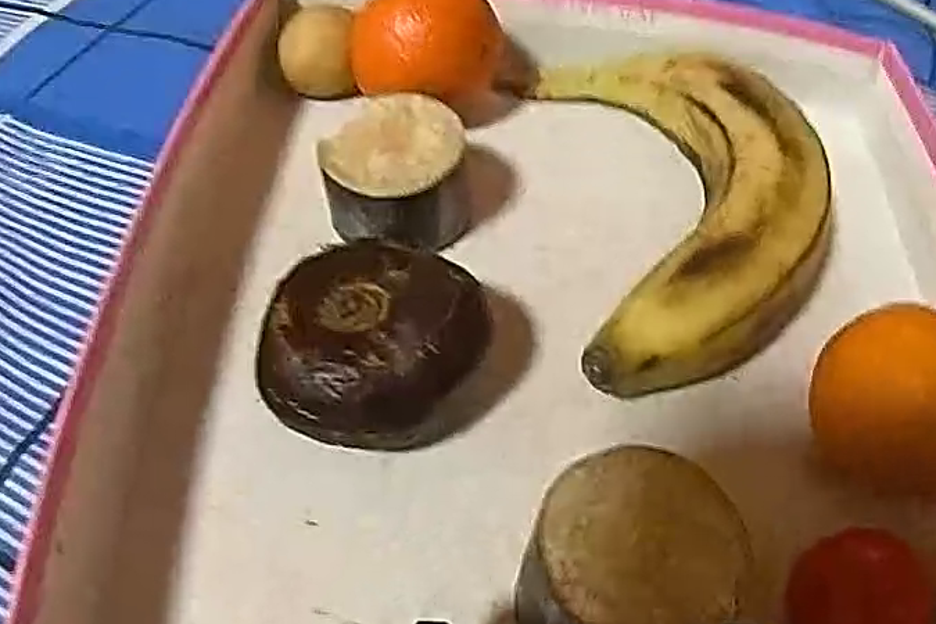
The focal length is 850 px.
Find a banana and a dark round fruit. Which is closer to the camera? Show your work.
Banana: at (727, 218), depth ≈ 17.7 cm
Dark round fruit: at (369, 365), depth ≈ 14.3 cm
Compare the depths: 14.3 < 17.7
Closer to the camera: dark round fruit
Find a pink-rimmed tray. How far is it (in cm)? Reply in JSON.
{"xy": [129, 318], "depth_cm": 14.2}
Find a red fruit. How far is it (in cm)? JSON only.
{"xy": [856, 599], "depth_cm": 13.8}
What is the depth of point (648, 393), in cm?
17.5
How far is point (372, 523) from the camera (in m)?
0.15
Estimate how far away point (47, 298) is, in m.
0.17
